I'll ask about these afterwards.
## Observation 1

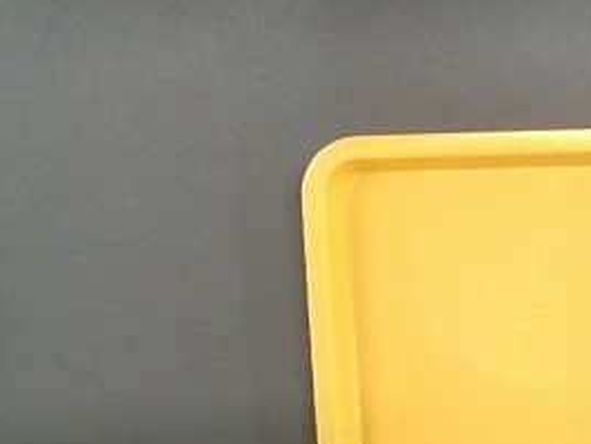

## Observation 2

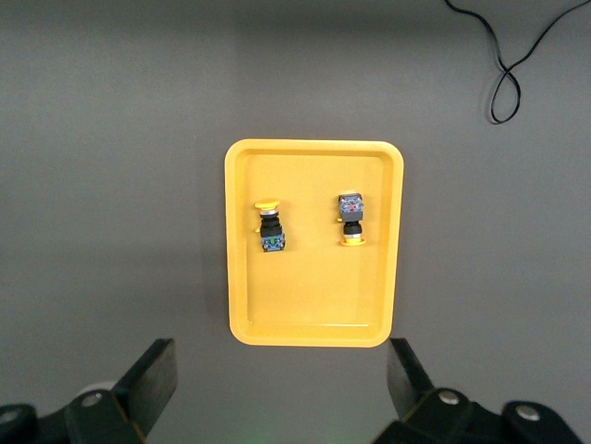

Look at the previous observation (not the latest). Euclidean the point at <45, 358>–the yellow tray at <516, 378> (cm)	33.3
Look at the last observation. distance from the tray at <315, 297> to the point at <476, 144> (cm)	35.2
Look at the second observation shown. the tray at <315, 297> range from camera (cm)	60.8
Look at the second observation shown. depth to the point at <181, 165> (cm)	57.1
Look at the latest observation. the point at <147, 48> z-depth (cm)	53.6
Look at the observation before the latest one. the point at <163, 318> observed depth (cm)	62.4
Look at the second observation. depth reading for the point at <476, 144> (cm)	54.8
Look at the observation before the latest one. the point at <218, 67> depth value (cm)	60.1
